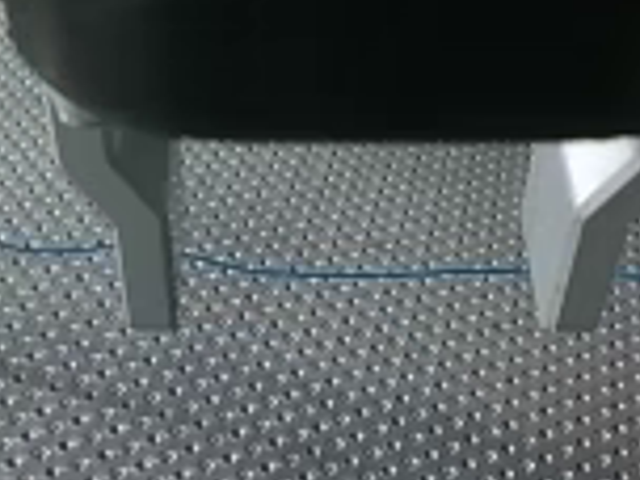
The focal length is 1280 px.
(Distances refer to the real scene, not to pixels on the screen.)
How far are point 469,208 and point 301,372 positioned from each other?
23.6cm

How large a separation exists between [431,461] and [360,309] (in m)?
0.13

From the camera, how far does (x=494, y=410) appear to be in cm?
71.4

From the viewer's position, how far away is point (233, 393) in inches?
27.11

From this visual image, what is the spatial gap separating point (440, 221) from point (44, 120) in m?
0.29

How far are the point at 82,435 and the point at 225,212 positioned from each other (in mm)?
236

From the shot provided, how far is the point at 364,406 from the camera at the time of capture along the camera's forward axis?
698 millimetres

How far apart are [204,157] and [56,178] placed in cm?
10.8

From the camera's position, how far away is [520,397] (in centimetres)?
72.7

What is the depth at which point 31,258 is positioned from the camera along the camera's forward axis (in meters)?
0.76

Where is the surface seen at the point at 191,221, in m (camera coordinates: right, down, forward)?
(-0.083, -0.012, 0.825)

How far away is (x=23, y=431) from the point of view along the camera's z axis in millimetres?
639

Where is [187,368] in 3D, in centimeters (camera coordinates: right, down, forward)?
(-7.3, 7.1, 70.0)

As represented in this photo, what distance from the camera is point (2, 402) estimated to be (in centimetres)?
65.4

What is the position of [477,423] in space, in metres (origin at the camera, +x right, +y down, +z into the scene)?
(0.086, 0.100, 0.702)

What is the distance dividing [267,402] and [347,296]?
0.12 m

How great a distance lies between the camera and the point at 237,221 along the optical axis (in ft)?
2.74

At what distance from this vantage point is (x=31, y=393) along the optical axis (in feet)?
2.17
